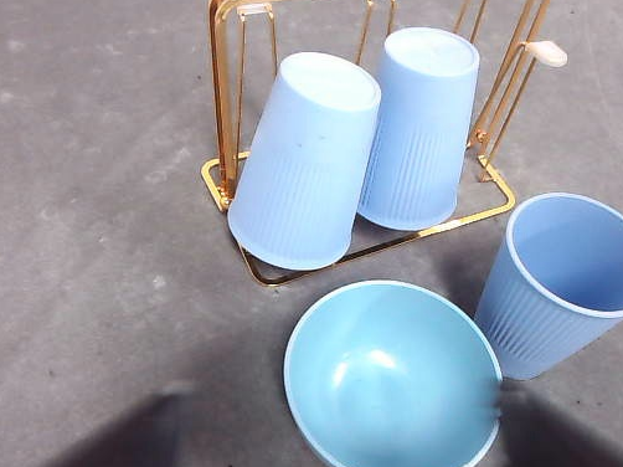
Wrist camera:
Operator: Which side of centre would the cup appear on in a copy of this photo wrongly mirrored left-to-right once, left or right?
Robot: left
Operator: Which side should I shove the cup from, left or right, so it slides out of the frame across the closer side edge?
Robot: left
